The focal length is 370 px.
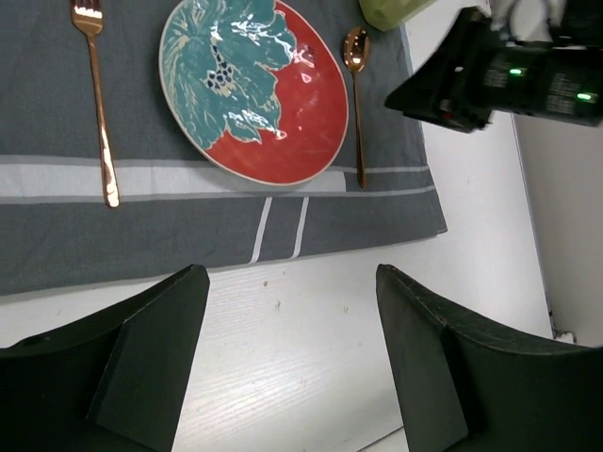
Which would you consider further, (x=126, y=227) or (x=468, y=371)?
(x=126, y=227)

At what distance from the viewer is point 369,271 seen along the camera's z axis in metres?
0.462

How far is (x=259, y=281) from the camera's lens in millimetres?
381

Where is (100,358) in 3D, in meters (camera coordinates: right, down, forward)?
(-0.040, 0.025, 0.072)

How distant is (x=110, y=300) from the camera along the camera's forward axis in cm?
30.6

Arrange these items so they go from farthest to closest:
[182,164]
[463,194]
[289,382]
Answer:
[463,194] > [289,382] > [182,164]

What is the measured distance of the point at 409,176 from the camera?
0.510 meters

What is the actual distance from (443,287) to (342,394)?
0.223 m

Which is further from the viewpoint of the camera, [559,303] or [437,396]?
[559,303]

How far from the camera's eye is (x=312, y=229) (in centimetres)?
41.5

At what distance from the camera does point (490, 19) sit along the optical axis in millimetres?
327

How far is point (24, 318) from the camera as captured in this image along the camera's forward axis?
10.77 inches

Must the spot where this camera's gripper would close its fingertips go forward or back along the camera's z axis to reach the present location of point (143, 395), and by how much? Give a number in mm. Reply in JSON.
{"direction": "back", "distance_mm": 58}

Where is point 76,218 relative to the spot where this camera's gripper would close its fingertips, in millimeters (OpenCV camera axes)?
(-176, -26, 143)

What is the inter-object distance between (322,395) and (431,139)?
0.396 meters

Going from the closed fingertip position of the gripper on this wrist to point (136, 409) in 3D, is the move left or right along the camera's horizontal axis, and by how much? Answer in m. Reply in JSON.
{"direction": "left", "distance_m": 0.034}

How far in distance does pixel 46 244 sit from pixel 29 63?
145 millimetres

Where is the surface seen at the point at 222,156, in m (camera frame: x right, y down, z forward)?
(-0.078, -0.071, 0.351)

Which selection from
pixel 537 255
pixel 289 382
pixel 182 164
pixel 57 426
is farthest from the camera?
pixel 537 255

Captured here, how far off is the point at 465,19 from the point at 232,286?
0.335 m

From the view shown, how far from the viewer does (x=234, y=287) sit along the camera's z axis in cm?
36.5

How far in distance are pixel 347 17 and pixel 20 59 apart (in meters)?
0.375

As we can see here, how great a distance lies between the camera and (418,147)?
527 millimetres

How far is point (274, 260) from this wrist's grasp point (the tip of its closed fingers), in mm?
246

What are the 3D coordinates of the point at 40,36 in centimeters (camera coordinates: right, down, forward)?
(-21.3, -15.8, 29.5)

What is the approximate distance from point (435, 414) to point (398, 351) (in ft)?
0.109

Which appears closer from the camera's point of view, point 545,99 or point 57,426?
point 57,426
